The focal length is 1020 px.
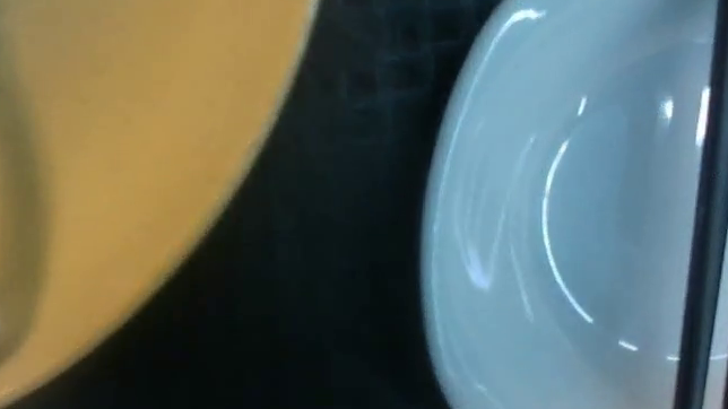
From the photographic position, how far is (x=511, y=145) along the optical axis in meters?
0.230

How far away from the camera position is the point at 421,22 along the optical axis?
0.813 feet

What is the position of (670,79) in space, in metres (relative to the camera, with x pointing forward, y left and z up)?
(0.235, -0.066, 0.027)

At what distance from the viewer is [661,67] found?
0.765 feet

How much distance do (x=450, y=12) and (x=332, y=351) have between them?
0.281 feet

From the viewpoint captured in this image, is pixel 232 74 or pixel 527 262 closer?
pixel 232 74

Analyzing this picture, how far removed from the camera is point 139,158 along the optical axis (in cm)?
19.2

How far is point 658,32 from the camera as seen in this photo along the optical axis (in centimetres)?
22.8

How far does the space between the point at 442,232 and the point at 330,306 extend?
41 millimetres

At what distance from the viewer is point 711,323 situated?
0.236m

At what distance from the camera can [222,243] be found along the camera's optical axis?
0.251m

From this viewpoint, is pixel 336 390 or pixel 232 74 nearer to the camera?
pixel 232 74

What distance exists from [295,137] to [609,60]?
0.073 meters

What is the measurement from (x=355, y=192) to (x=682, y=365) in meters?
0.083

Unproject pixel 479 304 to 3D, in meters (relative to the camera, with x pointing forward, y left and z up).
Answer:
(0.232, -0.026, -0.022)

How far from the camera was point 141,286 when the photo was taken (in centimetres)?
17.3

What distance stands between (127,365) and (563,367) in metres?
0.106

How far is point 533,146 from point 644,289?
0.043m

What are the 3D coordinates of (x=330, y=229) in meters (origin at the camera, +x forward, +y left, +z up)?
(0.250, 0.008, -0.006)

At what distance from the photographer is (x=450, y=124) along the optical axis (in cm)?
21.9

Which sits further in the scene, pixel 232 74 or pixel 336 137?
pixel 336 137
